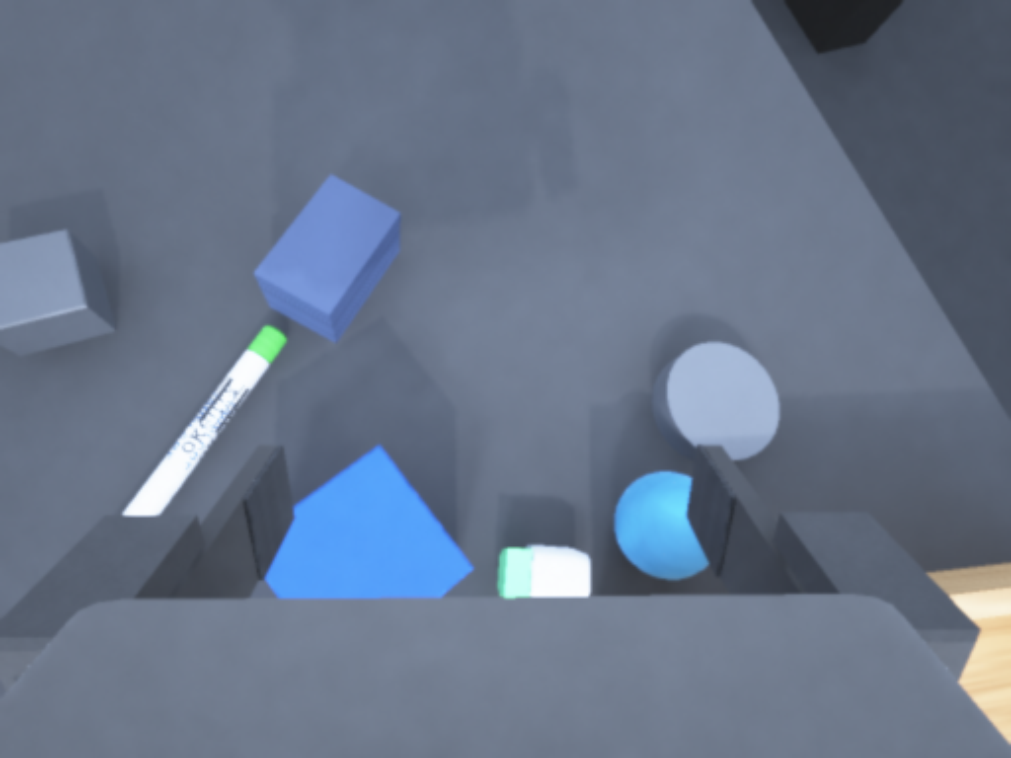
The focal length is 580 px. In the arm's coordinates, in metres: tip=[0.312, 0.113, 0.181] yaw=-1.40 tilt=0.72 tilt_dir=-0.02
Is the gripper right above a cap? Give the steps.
Cap: at (715, 401)
Spot straight below the gripper: (446, 516)
Error right in the image ≈ 0.112 m
Error up in the image ≈ 0.047 m
Image right, in the arm's axes = (cos(yaw), sin(yaw)) = (cos(-1.40), sin(-1.40)) = (0.170, -0.985)
Image up, in the arm's axes = (-sin(yaw), cos(yaw)) = (0.985, 0.170)
Move = error right * image right + error up * image up = 0.112 * (0.170, -0.985) + 0.047 * (0.985, 0.170) = (0.065, -0.102) m
New position = tip + move = (0.312, 0.113) + (0.065, -0.102) = (0.377, 0.011) m
Distance to move = sqrt(0.065^2 + (-0.102)^2) = 0.121 m
Lined up (within 0.02 m)? 0.121 >= 0.02, so no
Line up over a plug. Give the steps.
Plug: at (544, 571)
Spot straight below the gripper: (446, 516)
Error right in the image ≈ 0.034 m
Error up in the image ≈ -0.021 m
Image right, in the arm's axes = (cos(yaw), sin(yaw)) = (cos(-1.40), sin(-1.40)) = (0.170, -0.985)
Image up, in the arm's axes = (-sin(yaw), cos(yaw)) = (0.985, 0.170)
Move = error right * image right + error up * image up = 0.034 * (0.170, -0.985) + (-0.021) * (0.985, 0.170) = (-0.015, -0.037) m
New position = tip + move = (0.312, 0.113) + (-0.015, -0.037) = (0.297, 0.076) m
Distance to move = sqrt((-0.015)^2 + (-0.037)^2) = 0.040 m
Lined up already (within 0.02 m)? 0.040 >= 0.02, so no
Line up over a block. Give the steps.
Block: at (366, 539)
Spot straight below the gripper: (446, 516)
Error right in the image ≈ -0.028 m
Error up in the image ≈ -0.010 m
Image right, in the arm's axes = (cos(yaw), sin(yaw)) = (cos(-1.40), sin(-1.40)) = (0.170, -0.985)
Image up, in the arm's axes = (-sin(yaw), cos(yaw)) = (0.985, 0.170)
Move = error right * image right + error up * image up = -0.028 * (0.170, -0.985) + (-0.010) * (0.985, 0.170) = (-0.015, 0.026) m
New position = tip + move = (0.312, 0.113) + (-0.015, 0.026) = (0.297, 0.139) m
Distance to move = sqrt((-0.015)^2 + 0.026^2) = 0.030 m
Lined up already (within 0.02 m)? 0.030 >= 0.02, so no
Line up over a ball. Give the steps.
Ball: at (658, 528)
Spot straight below the gripper: (446, 516)
Error right in the image ≈ 0.072 m
Error up in the image ≈ -0.006 m
Image right, in the arm's axes = (cos(yaw), sin(yaw)) = (cos(-1.40), sin(-1.40)) = (0.170, -0.985)
Image up, in the arm's axes = (-sin(yaw), cos(yaw)) = (0.985, 0.170)
Move = error right * image right + error up * image up = 0.072 * (0.170, -0.985) + (-0.006) * (0.985, 0.170) = (0.006, -0.072) m
New position = tip + move = (0.312, 0.113) + (0.006, -0.072) = (0.318, 0.041) m
Distance to move = sqrt(0.006^2 + (-0.072)^2) = 0.072 m
Lined up already (within 0.02 m)? 0.072 >= 0.02, so no
